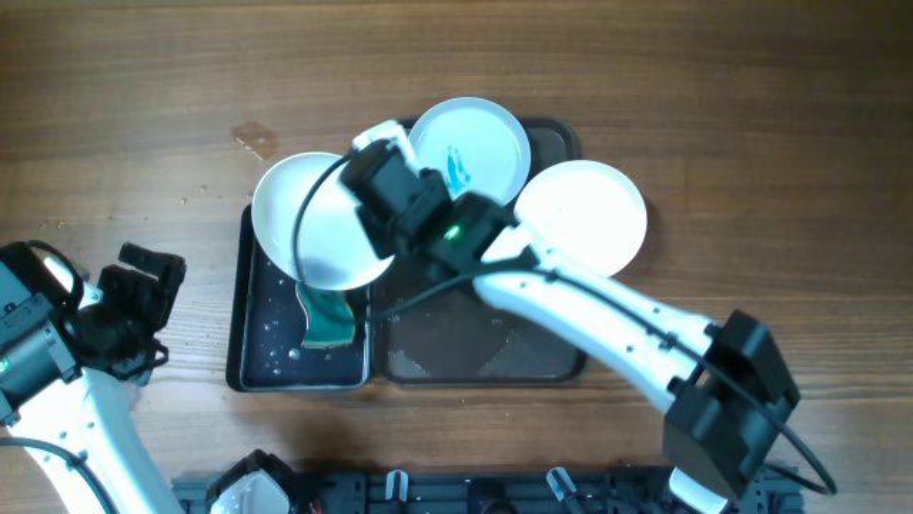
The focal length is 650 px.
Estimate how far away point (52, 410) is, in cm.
44.5
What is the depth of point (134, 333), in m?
0.61
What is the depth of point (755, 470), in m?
0.46
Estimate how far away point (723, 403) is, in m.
0.47
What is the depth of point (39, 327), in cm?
46.9
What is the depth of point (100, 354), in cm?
50.8
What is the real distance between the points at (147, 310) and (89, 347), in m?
0.15
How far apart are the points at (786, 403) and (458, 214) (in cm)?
28.5
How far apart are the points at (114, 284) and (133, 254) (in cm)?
3.7
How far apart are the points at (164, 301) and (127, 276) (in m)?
0.04
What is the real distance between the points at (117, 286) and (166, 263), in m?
0.05
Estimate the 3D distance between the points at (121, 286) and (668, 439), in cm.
51.5
